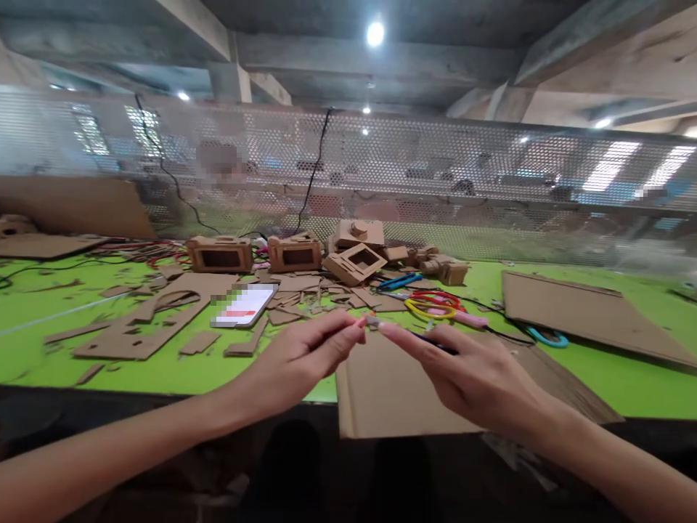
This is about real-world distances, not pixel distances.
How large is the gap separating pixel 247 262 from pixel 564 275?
102.4 centimetres

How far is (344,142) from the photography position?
6908 mm

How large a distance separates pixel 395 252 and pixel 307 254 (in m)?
0.26

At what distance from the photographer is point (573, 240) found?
1.24 meters

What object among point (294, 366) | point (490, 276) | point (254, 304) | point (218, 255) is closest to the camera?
point (294, 366)

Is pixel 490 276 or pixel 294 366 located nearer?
pixel 294 366

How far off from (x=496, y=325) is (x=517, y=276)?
39.6 cm

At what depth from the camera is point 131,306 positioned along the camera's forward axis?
0.46 metres

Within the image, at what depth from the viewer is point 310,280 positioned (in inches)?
22.86

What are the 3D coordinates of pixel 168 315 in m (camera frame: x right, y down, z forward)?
(-0.345, 0.137, 0.439)

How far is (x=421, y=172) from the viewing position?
23.232 feet

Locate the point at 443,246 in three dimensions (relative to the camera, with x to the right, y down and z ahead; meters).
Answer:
(0.409, -0.084, 1.007)

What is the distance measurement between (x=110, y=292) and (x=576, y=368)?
941mm

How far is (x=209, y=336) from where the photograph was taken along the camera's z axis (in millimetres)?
390

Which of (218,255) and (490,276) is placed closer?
(490,276)

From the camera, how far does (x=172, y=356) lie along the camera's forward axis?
1.128 feet

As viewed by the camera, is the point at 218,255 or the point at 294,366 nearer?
the point at 294,366

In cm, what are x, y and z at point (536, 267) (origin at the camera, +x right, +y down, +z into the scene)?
(69.7, 3.0, 86.3)

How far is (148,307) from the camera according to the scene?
449mm

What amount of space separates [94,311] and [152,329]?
15.9 centimetres

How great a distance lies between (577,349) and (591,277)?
56.3cm

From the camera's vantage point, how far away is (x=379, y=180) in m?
7.49

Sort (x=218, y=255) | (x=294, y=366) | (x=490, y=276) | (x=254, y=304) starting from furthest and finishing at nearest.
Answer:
(x=218, y=255)
(x=490, y=276)
(x=254, y=304)
(x=294, y=366)
